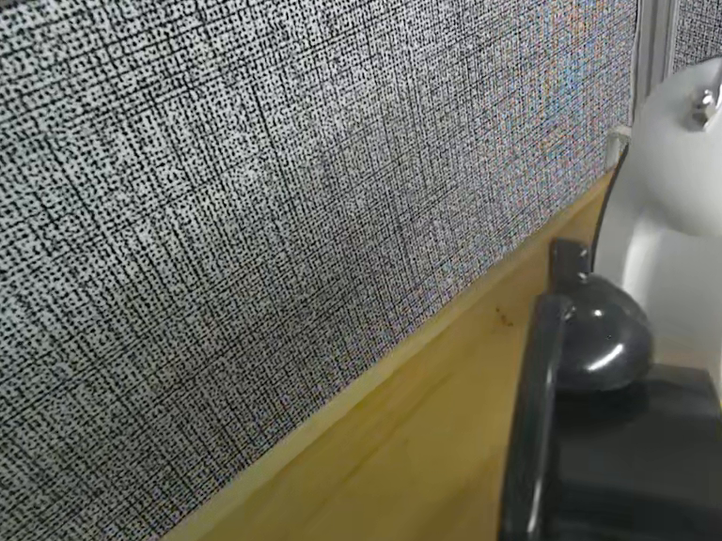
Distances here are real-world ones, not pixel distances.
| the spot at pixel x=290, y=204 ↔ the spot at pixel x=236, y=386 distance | 0.135 metres |
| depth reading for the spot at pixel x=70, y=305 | 0.432 metres |
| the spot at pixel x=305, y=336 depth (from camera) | 0.563 metres |
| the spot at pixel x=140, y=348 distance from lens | 0.472 metres |
